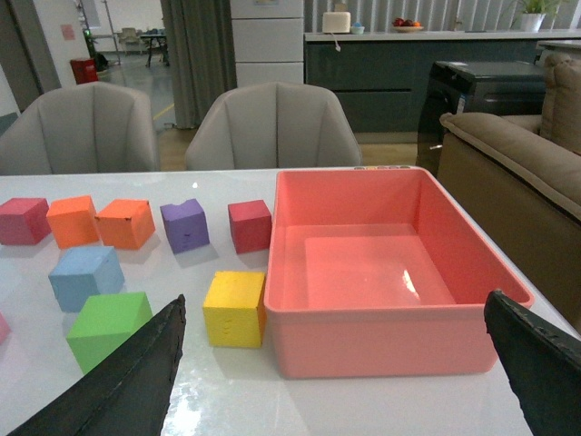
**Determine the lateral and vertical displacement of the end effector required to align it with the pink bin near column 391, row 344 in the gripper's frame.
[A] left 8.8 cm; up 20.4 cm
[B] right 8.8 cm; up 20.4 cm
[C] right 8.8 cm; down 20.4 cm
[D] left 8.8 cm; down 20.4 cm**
[C] right 8.8 cm; down 20.4 cm

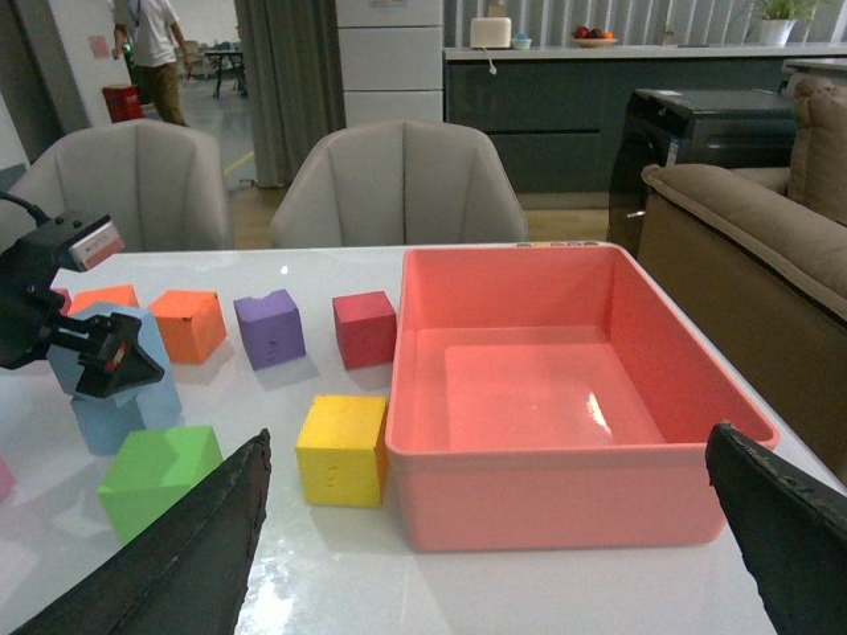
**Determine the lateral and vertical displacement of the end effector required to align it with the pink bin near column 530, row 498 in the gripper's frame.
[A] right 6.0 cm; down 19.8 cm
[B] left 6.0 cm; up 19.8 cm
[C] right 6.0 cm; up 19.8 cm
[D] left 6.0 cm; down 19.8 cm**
[A] right 6.0 cm; down 19.8 cm

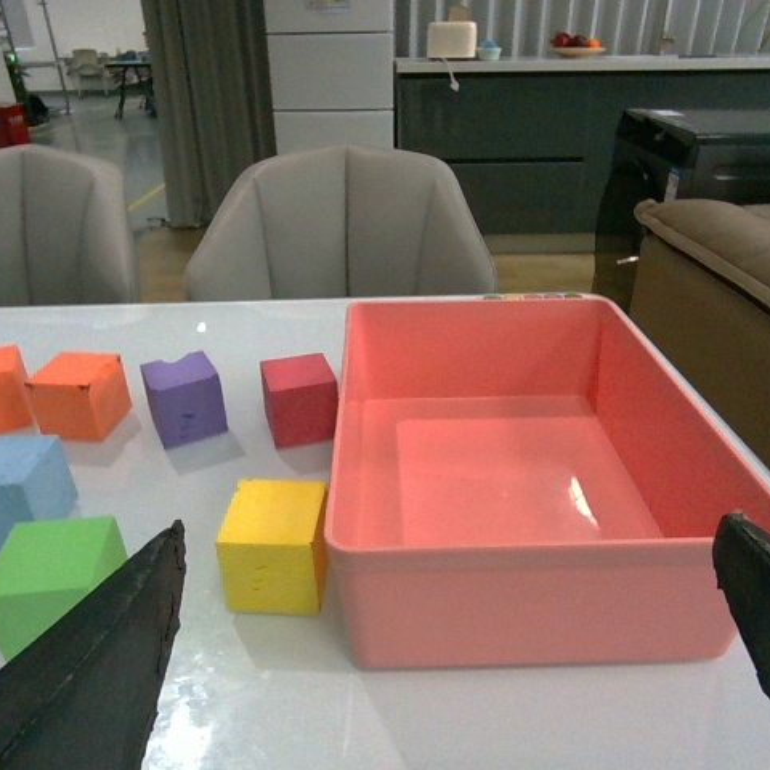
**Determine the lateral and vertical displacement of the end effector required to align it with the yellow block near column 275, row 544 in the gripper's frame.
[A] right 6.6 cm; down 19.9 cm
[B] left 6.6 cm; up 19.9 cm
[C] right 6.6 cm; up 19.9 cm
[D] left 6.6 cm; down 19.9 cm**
[D] left 6.6 cm; down 19.9 cm

